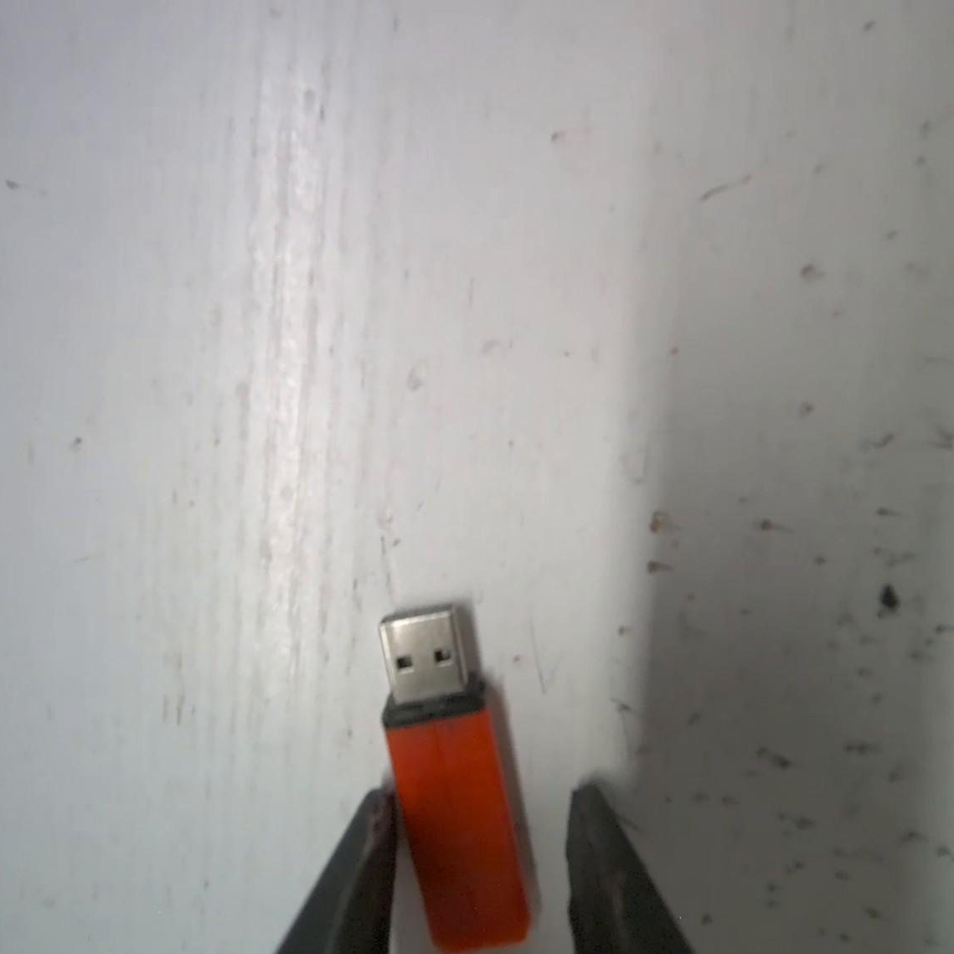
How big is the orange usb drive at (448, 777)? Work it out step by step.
Actual size ≈ 5.2 cm
Opposite edges: (415, 612), (483, 947)
Size in pixels = √((483 - 415)² + (947 - 612)²) = 342 px
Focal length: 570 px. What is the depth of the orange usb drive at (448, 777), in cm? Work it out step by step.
Distance = focal length · actual size / size in pixels = 570 · 5.2 / 342 = 8.7 cm
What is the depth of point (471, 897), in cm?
9.0
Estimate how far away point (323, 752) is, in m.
0.096
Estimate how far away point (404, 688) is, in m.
0.089
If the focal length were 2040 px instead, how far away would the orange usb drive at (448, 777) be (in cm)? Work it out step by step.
Distance = focal length · actual size / size in pixels = 2040 · 5.2 / 342 = 31.0 cm
